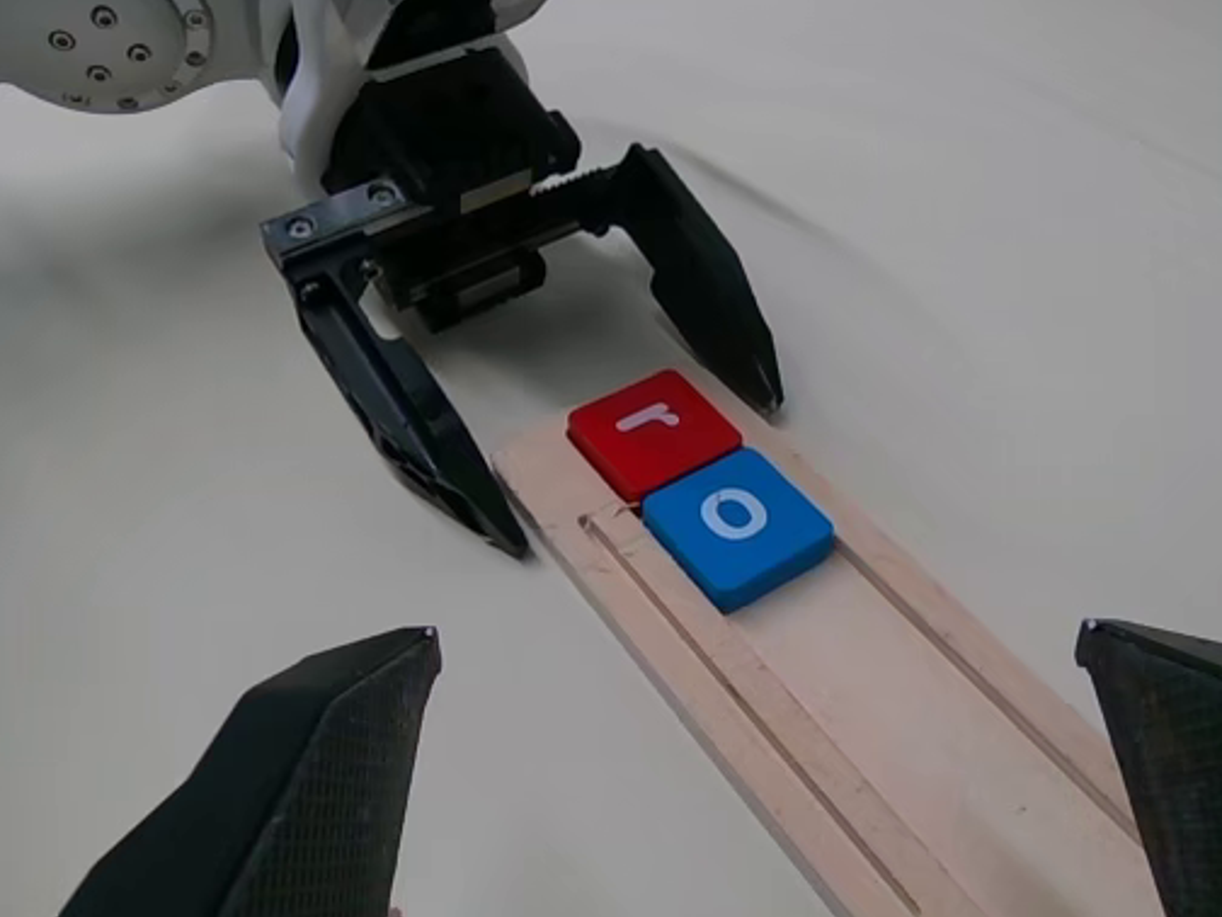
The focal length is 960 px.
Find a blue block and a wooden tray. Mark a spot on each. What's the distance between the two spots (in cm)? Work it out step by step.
Blue block: at (740, 530), depth ~ 21.0 cm
Wooden tray: at (946, 799), depth ~ 18.3 cm
Difference in the image plane ~ 6.5 cm
Depth difference = 21.0 - 18.3 = 2.7 cm
Distance = sqrt(difference in the image plane**2 + depth difference**2) = sqrt(6.5**2 + 2.7**2) = 7.0 cm
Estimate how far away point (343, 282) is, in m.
0.21
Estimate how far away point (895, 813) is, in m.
0.18
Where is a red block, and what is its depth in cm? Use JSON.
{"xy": [655, 433], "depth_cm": 22.8}
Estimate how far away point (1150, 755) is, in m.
0.09
